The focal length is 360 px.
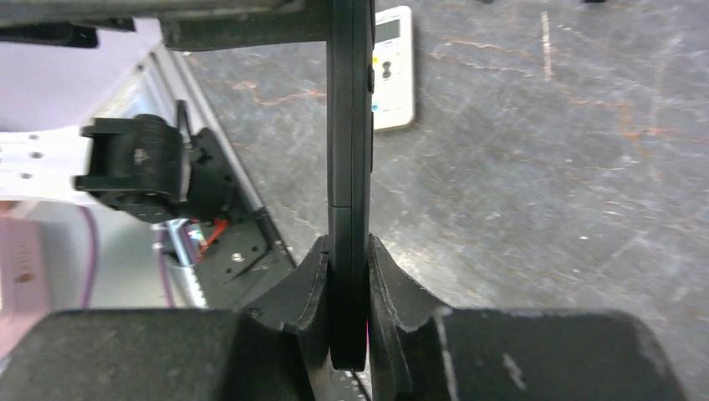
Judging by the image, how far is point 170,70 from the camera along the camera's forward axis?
536 millimetres

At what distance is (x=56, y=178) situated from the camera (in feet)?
0.965

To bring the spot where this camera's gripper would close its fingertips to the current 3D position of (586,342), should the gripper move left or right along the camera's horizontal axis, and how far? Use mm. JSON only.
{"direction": "right", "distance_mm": 22}

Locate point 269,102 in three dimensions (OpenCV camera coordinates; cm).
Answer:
(-10.1, -12.1, 44.1)

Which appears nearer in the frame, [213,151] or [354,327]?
[354,327]

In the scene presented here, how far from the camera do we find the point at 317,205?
1.243ft

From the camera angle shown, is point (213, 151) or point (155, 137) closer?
point (155, 137)

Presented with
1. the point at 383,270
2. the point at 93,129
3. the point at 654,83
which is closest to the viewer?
the point at 383,270

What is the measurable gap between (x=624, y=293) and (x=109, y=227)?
0.595 meters

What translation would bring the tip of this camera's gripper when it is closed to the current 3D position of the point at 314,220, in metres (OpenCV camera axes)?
(-0.038, 0.003, 0.226)

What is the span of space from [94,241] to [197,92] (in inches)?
10.26

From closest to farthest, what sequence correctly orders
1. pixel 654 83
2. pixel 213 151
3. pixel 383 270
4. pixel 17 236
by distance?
pixel 383 270, pixel 654 83, pixel 213 151, pixel 17 236

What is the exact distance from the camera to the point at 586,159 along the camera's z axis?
0.286 metres

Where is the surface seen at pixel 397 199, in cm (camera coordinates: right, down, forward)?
(4.3, -0.2, 34.4)

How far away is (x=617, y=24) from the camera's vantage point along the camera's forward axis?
0.984ft

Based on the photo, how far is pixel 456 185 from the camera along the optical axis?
324 mm

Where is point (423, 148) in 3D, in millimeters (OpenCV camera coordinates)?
(68, -50, 345)

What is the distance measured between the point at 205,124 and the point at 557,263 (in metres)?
0.433

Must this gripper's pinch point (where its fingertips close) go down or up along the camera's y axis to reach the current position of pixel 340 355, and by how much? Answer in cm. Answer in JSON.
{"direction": "down", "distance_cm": 3.0}

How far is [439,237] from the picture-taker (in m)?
0.320

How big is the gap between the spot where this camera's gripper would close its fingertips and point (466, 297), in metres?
0.188

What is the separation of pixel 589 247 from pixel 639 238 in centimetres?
3.3

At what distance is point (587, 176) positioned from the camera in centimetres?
28.3

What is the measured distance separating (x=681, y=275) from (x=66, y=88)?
758 mm

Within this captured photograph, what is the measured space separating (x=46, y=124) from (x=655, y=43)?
788mm

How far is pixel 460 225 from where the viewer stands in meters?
0.314

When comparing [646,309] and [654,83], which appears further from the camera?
[654,83]
